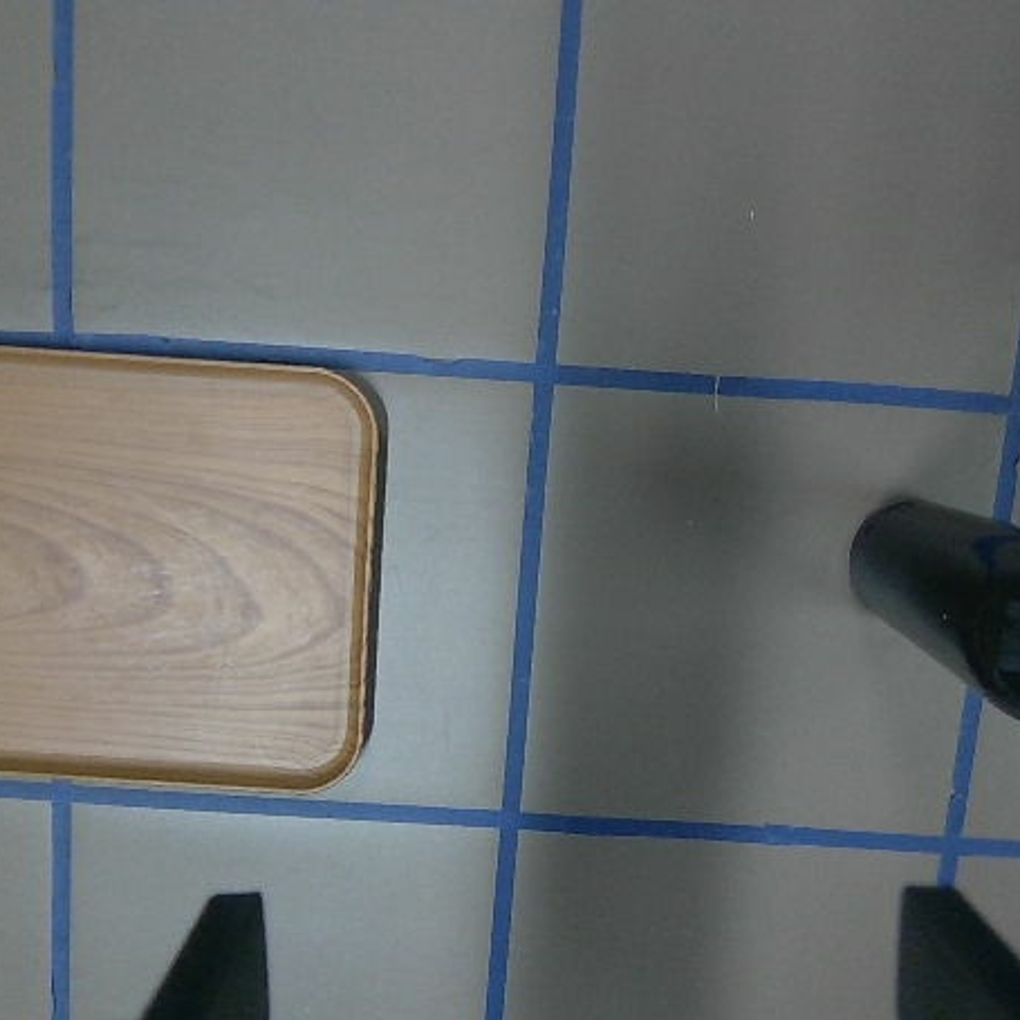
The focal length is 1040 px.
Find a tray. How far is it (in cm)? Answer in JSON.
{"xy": [57, 561], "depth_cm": 53.5}
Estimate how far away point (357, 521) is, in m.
0.53
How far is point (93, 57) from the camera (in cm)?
49.8
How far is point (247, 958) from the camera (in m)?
0.14
